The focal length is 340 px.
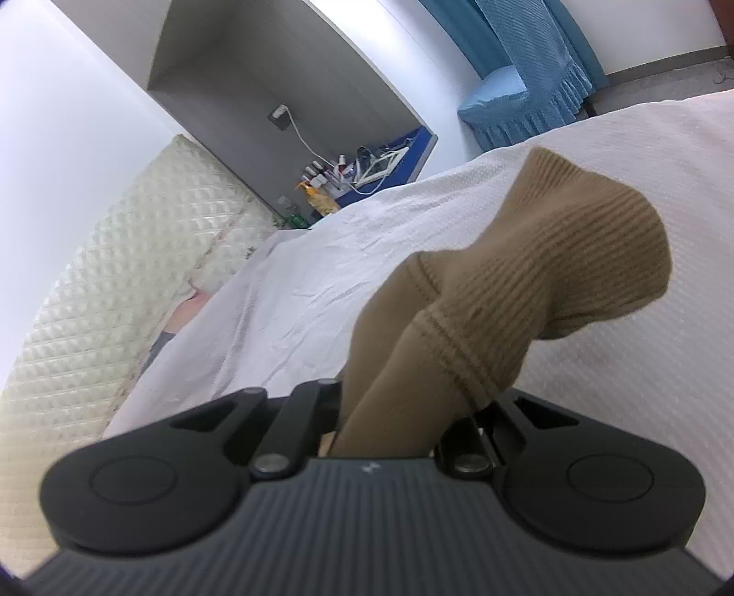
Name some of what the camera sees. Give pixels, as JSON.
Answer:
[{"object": "white bedsheet", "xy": [297, 294]}]

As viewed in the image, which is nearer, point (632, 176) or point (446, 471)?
point (446, 471)

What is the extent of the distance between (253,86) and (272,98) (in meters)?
0.114

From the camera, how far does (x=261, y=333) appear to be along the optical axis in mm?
556

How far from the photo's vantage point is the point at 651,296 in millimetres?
63

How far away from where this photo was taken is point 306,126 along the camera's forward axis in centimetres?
141.2

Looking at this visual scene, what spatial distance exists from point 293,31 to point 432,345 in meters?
1.495

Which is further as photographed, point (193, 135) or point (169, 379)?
point (193, 135)

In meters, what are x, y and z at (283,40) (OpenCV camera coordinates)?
(-0.383, -1.049, 1.076)

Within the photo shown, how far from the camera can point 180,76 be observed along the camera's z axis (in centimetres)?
103.8

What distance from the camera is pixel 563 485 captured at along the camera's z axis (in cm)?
4.6

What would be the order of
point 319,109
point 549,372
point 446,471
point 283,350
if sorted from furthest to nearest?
point 319,109 → point 283,350 → point 549,372 → point 446,471

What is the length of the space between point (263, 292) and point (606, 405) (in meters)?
0.610

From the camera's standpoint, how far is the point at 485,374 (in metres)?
0.068

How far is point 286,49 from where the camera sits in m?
1.112

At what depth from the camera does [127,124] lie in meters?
1.011

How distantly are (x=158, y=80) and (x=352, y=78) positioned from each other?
2.770 ft

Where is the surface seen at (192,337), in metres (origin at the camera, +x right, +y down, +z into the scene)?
(-0.346, 0.084, 0.569)
